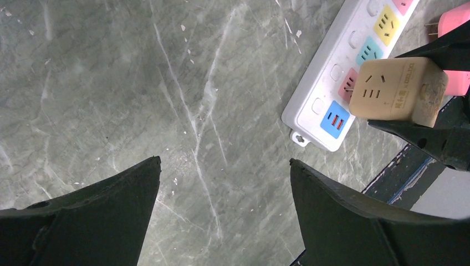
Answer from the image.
Q1. Identify the power strip and give its position relative to the camera as x, y, z in mm, using the axes x right, y down, z forward.
A1. (148, -120, 262)

Q2. Measured from the camera, what are the coordinates of the pink adapter along x right, y down, z forward? Please use mm.
A2. (294, -156, 316)

Q3. I'm trying to figure out where the plug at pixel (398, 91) is compared to the tips of the gripper fingers. Can you give me x, y, z in mm? The axes follow the camera: x right, y down, z forward.
A3. (147, -55, 54)

